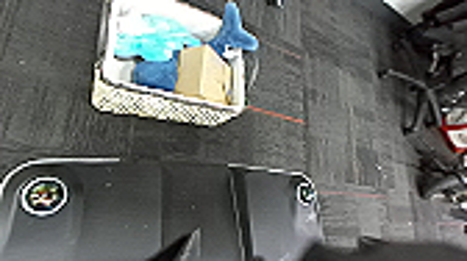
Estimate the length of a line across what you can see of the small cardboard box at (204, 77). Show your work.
Physical size ≈ 13.8 cm
Endpoints: (202, 99), (207, 46)
Size in pixels = √((207 - 202)² + (99 - 46)²) = 53 px
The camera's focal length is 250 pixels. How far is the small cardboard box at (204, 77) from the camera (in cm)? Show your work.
Distance from the camera = focal length × physical size / size in pixels = 250 × 13.8 / 53 = 65.1 cm
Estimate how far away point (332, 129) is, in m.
1.22
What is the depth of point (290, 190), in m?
0.62
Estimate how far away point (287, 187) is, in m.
0.62
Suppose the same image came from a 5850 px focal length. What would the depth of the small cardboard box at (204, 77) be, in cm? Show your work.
Distance from the camera = focal length × physical size / size in pixels = 5850 × 13.8 / 53 = 1523.2 cm
